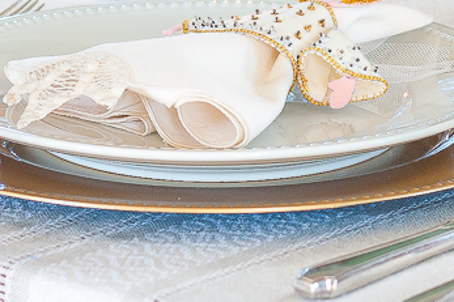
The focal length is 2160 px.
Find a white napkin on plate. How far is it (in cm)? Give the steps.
Pixel: (182, 80)
Edge pixels: (9, 107), (429, 21)
Size in pixels = √((429 - 9)² + (107 - 21)²) = 429 px
True size ≈ 19.4 cm
Distance from the camera = focal length · true size / size in pixels = 2160 · 19.4 / 429 = 97.7 cm
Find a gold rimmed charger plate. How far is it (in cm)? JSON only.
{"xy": [347, 187], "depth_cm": 94.6}
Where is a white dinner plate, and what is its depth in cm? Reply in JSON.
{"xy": [279, 144], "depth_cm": 97.2}
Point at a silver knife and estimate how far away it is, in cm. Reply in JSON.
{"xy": [445, 237], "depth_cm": 91.2}
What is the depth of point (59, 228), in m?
0.938
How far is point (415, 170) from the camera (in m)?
0.965
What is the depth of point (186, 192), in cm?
94.2
